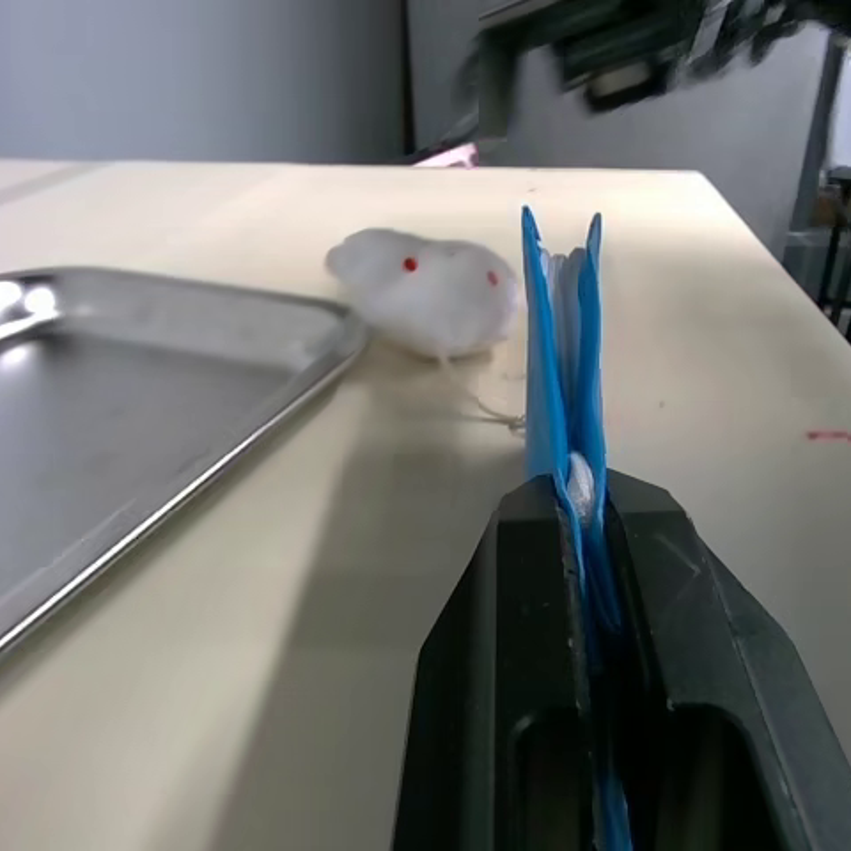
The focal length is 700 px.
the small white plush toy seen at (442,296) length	8 cm
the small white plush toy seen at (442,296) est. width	5 cm
